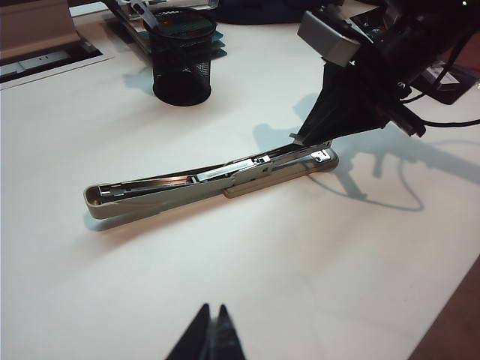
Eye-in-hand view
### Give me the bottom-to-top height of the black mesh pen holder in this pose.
3.6 in.

